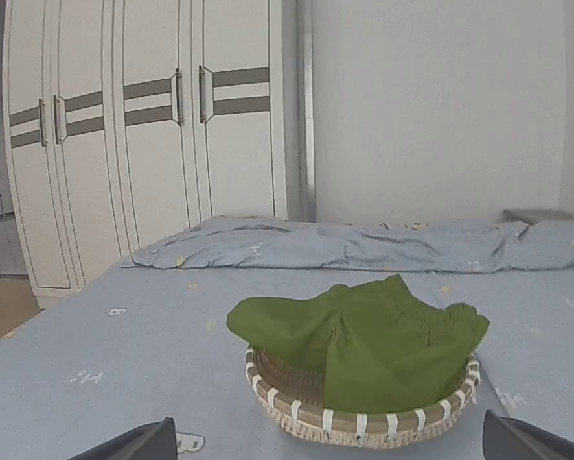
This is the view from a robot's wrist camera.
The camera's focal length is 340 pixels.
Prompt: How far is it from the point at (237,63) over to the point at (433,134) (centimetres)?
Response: Approx. 111.5 cm

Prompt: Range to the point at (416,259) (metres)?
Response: Approx. 0.863 m

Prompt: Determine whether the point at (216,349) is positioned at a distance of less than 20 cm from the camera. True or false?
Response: False

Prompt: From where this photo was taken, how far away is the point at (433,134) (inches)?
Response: Approx. 69.0 in

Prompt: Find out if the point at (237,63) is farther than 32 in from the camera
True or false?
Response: True

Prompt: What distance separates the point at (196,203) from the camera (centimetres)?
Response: Approx. 150.6 cm

